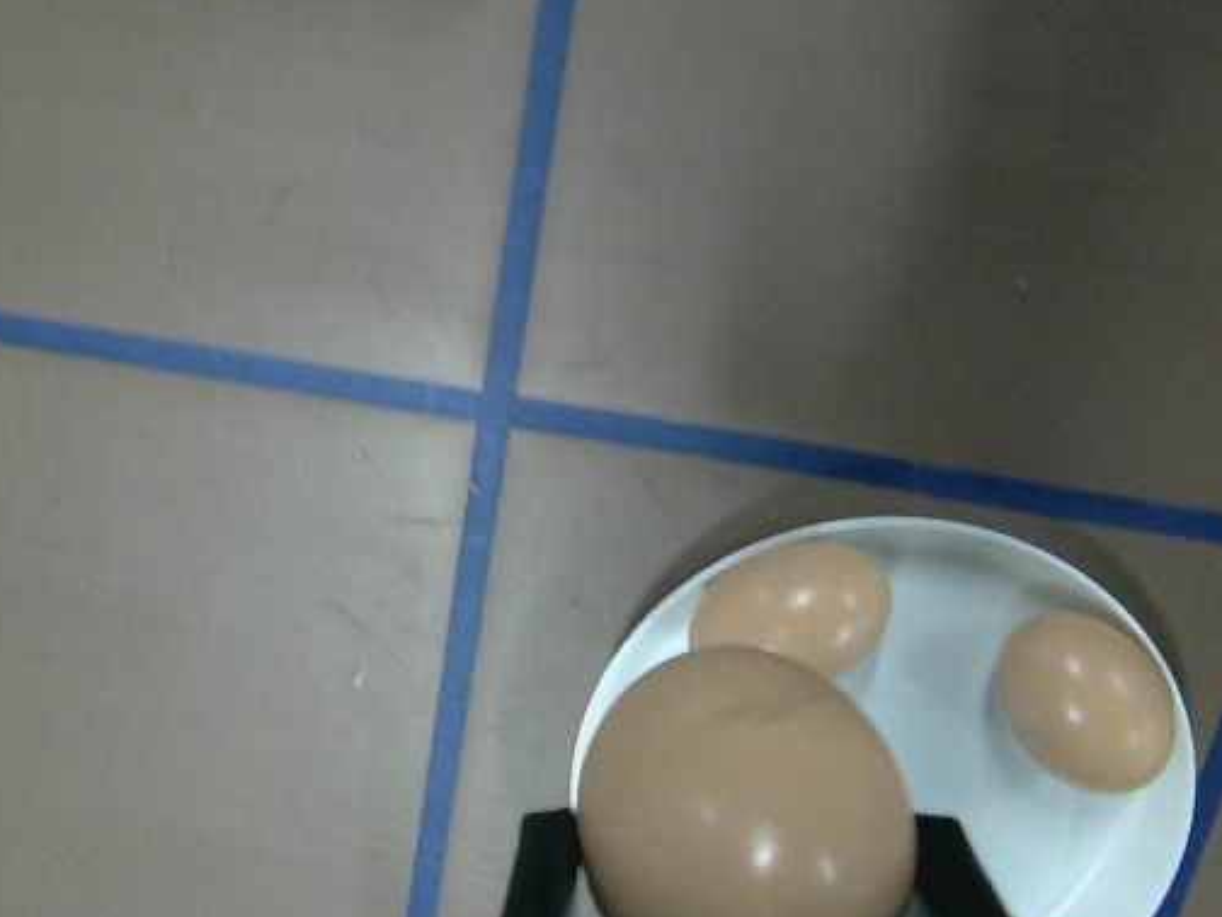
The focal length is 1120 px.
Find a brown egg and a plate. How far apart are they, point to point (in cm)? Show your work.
Brown egg: pixel (745, 806), depth ≈ 12.8 cm
Plate: pixel (1077, 862), depth ≈ 35.1 cm
Difference across the image ≈ 14.7 cm
Depth difference = 35.1 − 12.8 = 22.3 cm
Total distance = √(difference across the image² + depth difference²) = √(14.7² + 22.3²) = 26.7 cm
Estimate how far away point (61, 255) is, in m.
0.33
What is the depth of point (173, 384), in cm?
33.4
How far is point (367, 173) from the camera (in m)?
0.31
